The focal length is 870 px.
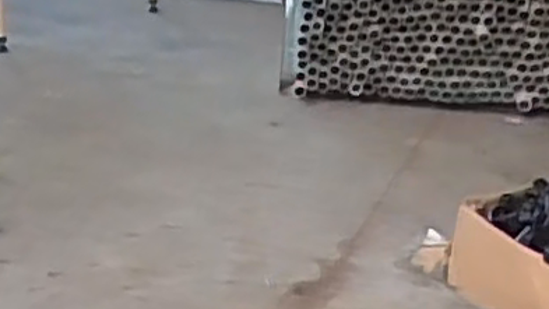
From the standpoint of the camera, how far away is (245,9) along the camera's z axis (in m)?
2.87

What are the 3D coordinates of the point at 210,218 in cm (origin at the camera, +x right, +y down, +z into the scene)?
(-11.0, 10.9, 147.5)

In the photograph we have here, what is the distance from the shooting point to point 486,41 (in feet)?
6.62

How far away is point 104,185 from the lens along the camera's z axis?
1.57 meters

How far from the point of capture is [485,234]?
1.23 metres

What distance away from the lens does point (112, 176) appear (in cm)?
161.9

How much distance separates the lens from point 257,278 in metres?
1.30

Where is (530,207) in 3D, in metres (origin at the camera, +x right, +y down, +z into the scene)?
(0.357, 0.076, 1.260)

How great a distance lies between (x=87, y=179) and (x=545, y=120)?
3.453 ft

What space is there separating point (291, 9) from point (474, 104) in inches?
19.16

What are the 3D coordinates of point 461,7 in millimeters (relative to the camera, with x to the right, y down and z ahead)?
(409, -322, 1991)

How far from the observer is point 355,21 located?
192.8 cm

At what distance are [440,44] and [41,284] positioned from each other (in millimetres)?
1111

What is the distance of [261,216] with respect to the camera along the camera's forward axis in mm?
1465

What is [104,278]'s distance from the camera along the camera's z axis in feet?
4.13
